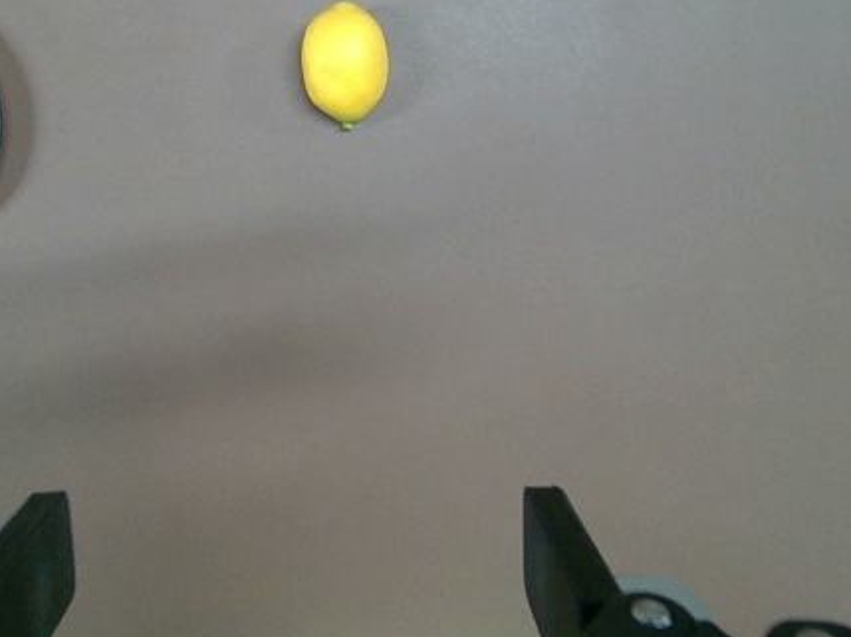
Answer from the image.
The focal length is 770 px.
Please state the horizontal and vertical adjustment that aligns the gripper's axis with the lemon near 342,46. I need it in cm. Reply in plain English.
To line the gripper up with the lemon near 342,46 in its own frame, it should move 0.9 centimetres right and 13.7 centimetres up.

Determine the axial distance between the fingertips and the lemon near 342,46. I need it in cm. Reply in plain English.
The approach-axis offset between the TCP and the lemon near 342,46 is 40.3 centimetres.

